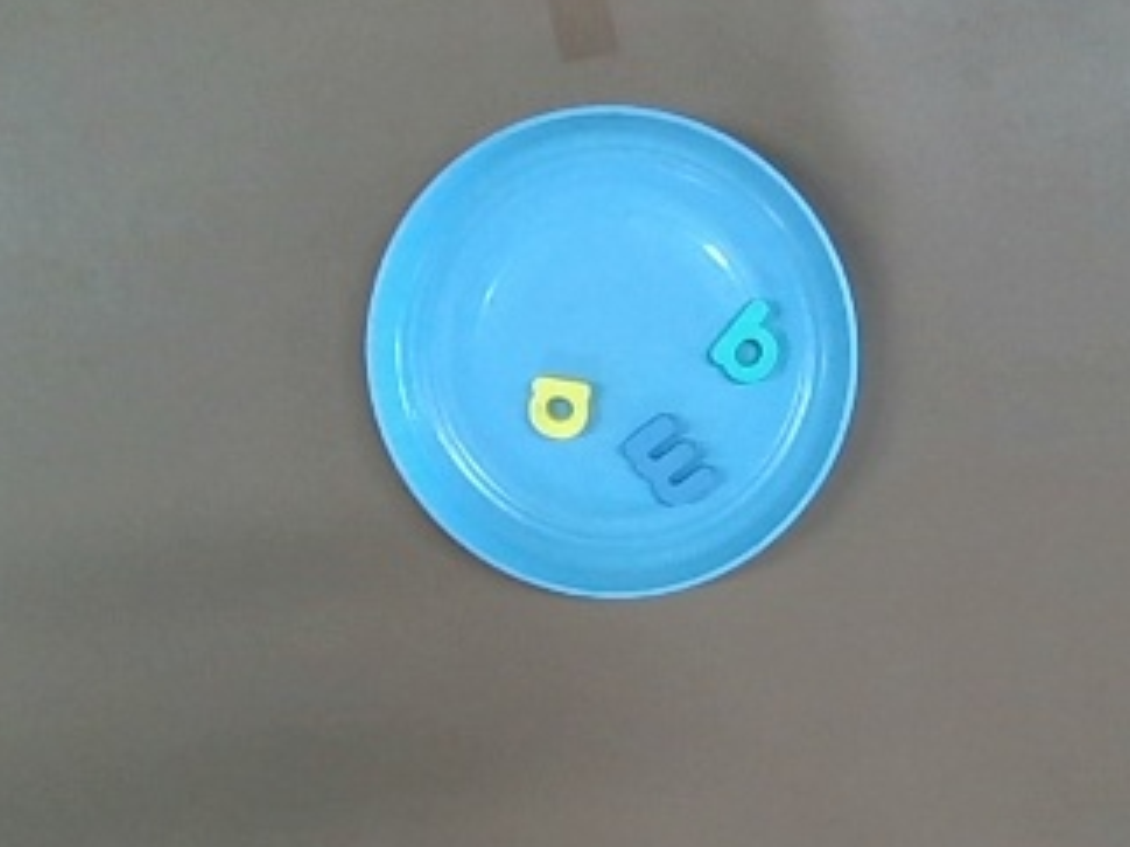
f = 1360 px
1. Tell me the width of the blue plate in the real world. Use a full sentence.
In reality, the blue plate is 19.6 centimeters wide.
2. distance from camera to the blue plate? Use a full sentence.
The camera is separated from the blue plate by 56.2 centimeters.
